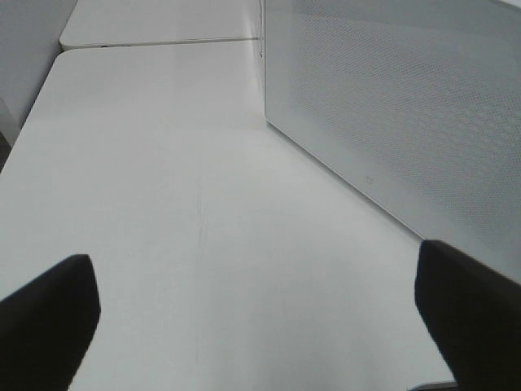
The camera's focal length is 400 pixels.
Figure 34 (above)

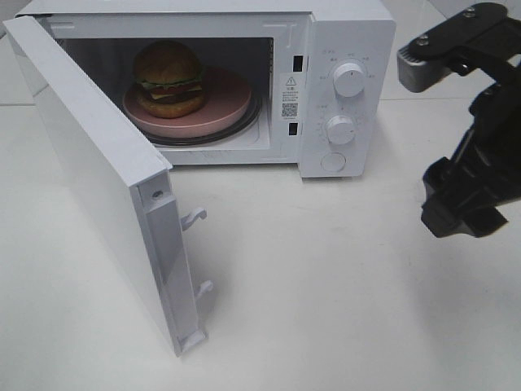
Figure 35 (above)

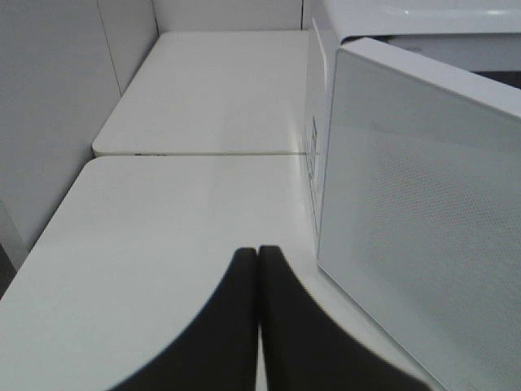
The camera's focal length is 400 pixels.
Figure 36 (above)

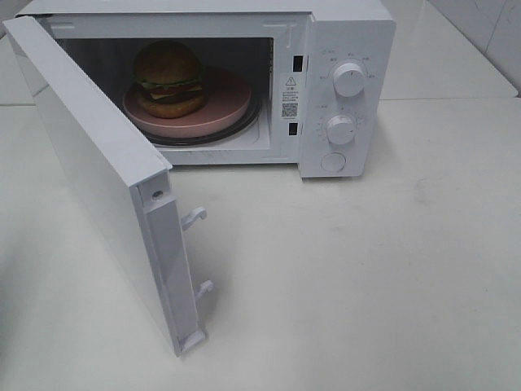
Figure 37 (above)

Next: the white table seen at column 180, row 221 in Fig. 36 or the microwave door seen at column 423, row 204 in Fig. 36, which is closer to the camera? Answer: The microwave door.
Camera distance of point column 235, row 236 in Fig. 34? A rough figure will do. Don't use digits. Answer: Forty-four centimetres.
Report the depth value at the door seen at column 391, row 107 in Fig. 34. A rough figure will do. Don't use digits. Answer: Thirty-six centimetres.
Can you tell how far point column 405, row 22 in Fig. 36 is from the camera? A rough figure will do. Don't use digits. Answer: Thirty-one centimetres.
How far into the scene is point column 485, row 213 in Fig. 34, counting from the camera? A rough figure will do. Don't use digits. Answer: Thirty-four centimetres.
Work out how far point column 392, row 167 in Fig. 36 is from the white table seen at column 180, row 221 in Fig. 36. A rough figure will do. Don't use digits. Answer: Thirty-one centimetres.
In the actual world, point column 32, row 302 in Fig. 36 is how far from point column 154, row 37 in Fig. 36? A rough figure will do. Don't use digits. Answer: Eighty-two centimetres.
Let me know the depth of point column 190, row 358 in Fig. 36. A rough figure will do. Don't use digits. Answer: Seven centimetres.
